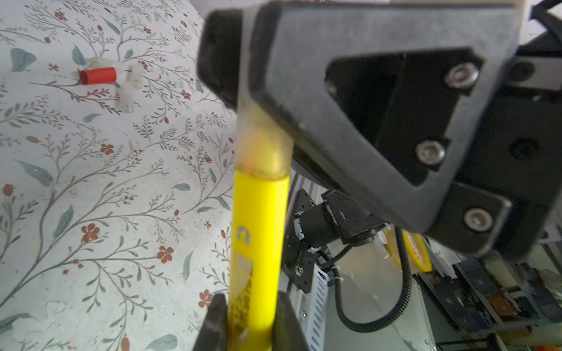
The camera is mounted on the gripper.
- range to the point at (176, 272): 26.2 cm.
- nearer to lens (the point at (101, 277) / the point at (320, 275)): The point at (101, 277).
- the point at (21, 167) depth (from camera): 18.9 cm.
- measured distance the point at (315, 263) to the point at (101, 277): 34.0 cm.
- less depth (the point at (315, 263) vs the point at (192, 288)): The point at (192, 288).
